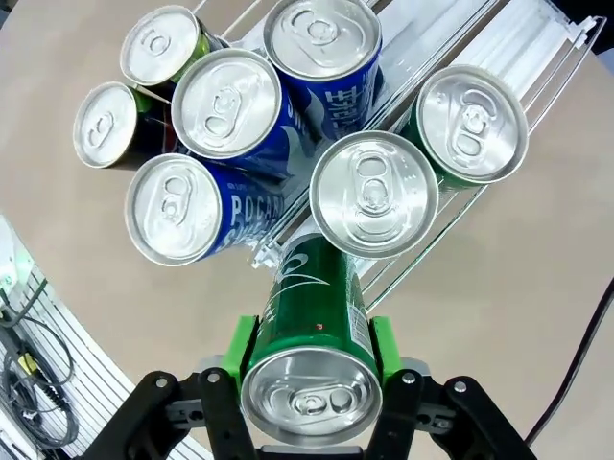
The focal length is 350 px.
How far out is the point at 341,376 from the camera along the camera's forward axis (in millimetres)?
102

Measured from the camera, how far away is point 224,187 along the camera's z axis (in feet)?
0.489

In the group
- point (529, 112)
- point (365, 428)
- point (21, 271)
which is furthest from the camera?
point (21, 271)

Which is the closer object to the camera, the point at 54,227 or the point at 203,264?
the point at 203,264

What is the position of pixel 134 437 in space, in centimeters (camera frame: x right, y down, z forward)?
(-4.7, 5.5, 7.5)

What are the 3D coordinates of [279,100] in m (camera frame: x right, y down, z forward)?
(-0.011, -0.057, 0.135)

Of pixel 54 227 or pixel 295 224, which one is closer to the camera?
pixel 295 224

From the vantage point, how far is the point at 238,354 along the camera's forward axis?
0.380 feet

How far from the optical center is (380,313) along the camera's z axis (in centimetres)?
28.2

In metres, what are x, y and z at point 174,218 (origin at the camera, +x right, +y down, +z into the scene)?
(-0.059, -0.008, 0.147)

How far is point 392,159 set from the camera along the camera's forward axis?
13.2 cm

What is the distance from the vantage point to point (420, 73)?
0.251m

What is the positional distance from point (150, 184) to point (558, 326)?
1.146 ft

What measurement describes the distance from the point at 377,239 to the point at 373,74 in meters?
0.086

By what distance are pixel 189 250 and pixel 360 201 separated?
78mm

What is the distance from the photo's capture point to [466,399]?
0.292 ft

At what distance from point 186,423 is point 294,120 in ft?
0.454

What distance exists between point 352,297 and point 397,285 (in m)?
0.146

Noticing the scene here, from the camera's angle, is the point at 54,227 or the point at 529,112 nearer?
the point at 529,112

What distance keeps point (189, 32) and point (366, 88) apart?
3.93 inches

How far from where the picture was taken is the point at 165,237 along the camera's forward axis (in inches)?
5.89

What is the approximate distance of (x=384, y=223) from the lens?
13.6 centimetres

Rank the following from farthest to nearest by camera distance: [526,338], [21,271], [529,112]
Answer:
[21,271] > [526,338] > [529,112]
